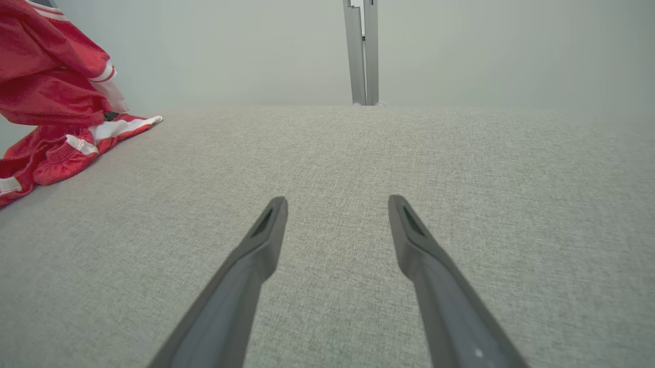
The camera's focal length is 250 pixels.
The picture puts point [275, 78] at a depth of 74.1 centimetres.
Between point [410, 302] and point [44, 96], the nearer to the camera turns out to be point [410, 302].
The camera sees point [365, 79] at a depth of 66.4 centimetres.
